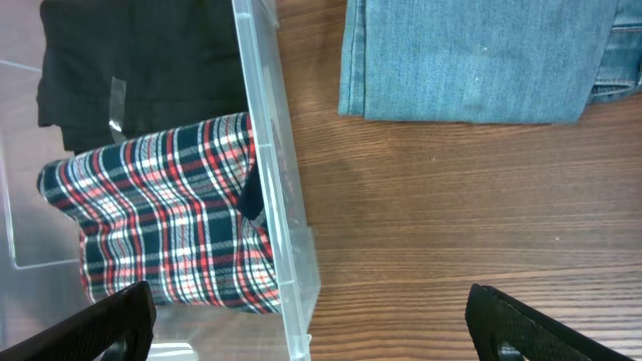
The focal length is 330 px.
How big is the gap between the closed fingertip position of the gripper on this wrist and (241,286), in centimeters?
19.4

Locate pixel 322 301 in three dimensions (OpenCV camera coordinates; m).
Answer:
(0.004, 0.119, 0.318)

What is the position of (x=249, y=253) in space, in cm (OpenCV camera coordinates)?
(-5.7, 6.1, 26.9)

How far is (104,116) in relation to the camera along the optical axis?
29.5 cm

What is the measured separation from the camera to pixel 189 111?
29.2cm

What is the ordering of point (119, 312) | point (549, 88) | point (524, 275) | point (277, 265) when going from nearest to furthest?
point (119, 312), point (277, 265), point (549, 88), point (524, 275)

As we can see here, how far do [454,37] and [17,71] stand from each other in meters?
0.40

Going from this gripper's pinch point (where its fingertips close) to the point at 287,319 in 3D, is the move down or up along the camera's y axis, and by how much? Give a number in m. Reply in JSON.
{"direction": "down", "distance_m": 0.045}

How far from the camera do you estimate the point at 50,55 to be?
0.985 ft

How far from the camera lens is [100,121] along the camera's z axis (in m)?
0.29

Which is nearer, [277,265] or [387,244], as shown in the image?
[277,265]

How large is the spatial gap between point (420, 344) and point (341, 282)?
3.56 inches

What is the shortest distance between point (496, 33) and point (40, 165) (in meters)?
0.43

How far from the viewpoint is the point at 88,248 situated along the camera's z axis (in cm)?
32.6

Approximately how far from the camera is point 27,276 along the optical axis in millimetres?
307

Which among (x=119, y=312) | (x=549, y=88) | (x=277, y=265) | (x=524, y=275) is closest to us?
(x=119, y=312)

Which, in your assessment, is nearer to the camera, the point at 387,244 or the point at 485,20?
the point at 485,20

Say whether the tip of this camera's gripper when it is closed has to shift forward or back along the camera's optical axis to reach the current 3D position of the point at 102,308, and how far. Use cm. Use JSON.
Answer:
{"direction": "back", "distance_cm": 2.2}

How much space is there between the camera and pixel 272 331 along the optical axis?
295 mm

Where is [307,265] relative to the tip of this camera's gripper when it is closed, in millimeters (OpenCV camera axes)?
(-9, 40, 189)

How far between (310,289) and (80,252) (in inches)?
9.41

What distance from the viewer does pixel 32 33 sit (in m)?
0.32

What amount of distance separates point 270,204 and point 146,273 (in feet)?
0.61

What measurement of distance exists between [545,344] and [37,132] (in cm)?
41.4

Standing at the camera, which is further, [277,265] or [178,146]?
[178,146]

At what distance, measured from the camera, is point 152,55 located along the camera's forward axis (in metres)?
0.30

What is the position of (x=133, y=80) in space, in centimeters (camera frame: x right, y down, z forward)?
(-17.0, -9.1, 29.8)
